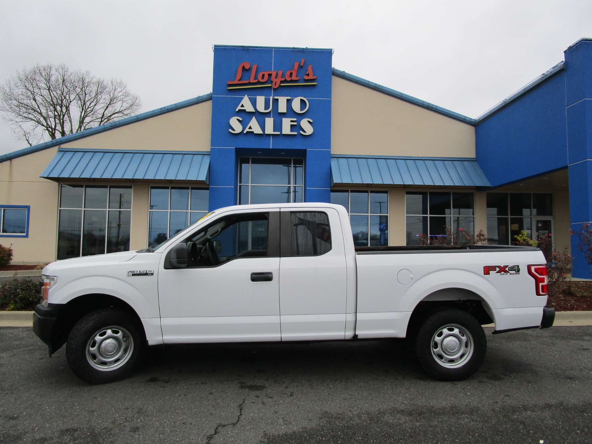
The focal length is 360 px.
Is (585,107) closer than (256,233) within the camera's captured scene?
No

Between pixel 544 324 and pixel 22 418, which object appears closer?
pixel 22 418

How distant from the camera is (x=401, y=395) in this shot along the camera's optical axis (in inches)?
151

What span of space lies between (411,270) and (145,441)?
3.10 m

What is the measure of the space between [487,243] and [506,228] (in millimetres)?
1870

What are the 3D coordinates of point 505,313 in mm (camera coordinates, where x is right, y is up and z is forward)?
(2444, -1070, 4180)

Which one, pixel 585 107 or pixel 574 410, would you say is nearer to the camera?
pixel 574 410

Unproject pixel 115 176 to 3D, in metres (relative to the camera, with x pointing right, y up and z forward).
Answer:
(-7.01, 1.76, 13.91)

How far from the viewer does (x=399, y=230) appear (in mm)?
15578

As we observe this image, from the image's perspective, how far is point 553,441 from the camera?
296 cm

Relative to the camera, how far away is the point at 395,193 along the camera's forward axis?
1558 centimetres

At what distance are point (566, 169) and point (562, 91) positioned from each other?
257cm

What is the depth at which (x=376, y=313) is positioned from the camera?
410 centimetres

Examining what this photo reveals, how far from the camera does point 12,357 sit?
196 inches

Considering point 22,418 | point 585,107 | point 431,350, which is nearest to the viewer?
point 22,418

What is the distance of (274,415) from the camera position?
11.2 ft

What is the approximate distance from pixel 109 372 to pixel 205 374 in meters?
1.07

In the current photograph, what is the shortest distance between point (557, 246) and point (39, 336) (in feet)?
66.2

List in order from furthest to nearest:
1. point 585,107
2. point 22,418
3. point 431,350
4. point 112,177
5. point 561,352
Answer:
point 112,177
point 585,107
point 561,352
point 431,350
point 22,418

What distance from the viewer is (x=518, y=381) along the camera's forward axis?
166 inches

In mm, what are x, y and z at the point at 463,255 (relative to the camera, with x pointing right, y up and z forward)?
(1987, -390, 4230)

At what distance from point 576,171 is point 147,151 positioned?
15406 mm

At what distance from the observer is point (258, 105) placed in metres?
14.9
